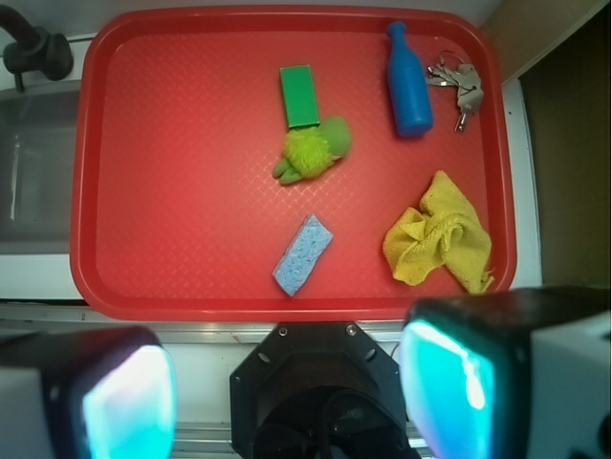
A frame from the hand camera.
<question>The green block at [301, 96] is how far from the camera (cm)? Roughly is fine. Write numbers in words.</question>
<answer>twenty-eight centimetres</answer>
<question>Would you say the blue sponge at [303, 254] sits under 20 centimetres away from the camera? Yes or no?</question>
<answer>no</answer>
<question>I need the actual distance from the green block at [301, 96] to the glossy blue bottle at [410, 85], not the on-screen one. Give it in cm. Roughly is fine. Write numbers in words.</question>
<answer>ten centimetres</answer>
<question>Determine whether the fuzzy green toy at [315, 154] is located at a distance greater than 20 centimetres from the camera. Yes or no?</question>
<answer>yes</answer>
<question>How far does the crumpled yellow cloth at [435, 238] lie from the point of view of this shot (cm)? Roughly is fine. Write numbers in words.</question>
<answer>twenty-four centimetres</answer>
